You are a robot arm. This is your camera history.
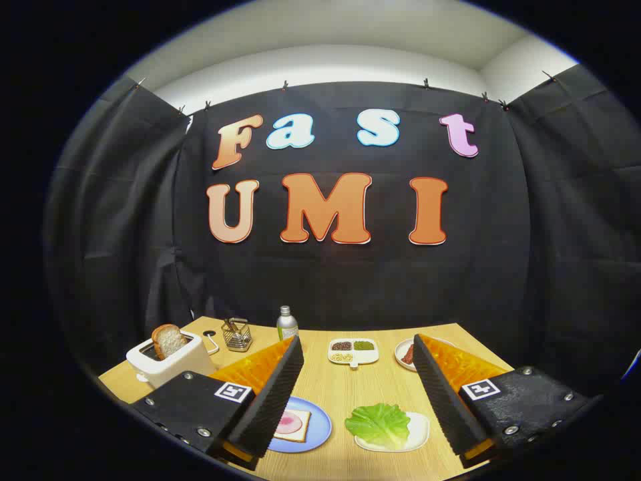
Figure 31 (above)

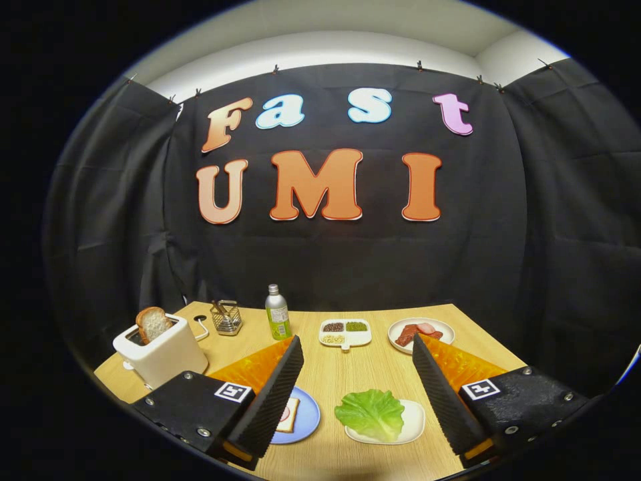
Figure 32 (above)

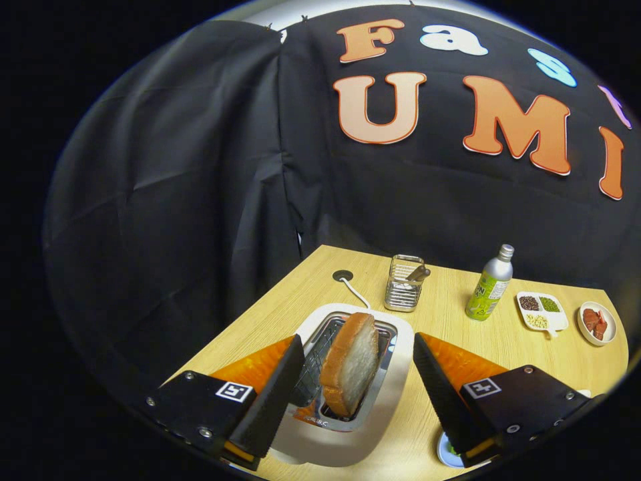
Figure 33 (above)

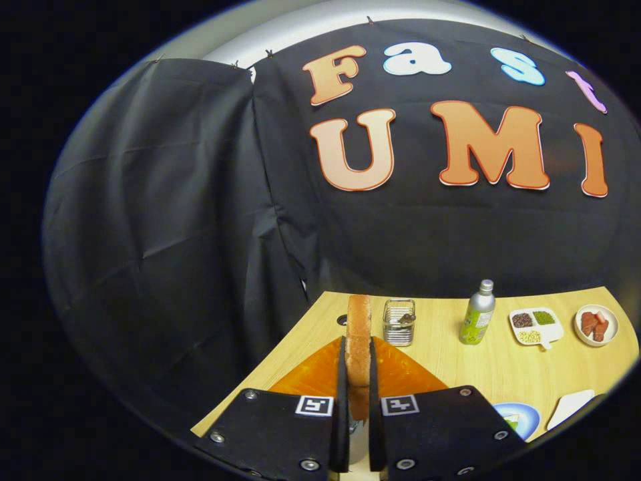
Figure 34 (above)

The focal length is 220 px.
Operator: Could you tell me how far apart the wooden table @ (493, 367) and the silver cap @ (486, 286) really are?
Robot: 222 millimeters
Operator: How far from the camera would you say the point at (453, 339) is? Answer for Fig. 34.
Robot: 412 millimeters
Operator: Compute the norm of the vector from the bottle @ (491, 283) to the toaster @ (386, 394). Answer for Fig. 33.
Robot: 330 millimeters
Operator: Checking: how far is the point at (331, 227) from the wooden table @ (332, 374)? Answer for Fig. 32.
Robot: 581 millimeters
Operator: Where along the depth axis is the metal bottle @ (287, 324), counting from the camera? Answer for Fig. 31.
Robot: 581 millimeters
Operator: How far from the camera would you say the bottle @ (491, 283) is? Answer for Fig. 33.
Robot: 311 millimeters
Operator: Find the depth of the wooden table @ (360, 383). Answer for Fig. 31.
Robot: 441 millimeters
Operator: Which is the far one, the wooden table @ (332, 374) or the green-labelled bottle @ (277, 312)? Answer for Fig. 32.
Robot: The green-labelled bottle
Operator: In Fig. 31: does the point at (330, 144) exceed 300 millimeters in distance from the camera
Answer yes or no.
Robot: Yes
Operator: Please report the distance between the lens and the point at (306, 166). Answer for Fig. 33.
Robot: 846 millimeters
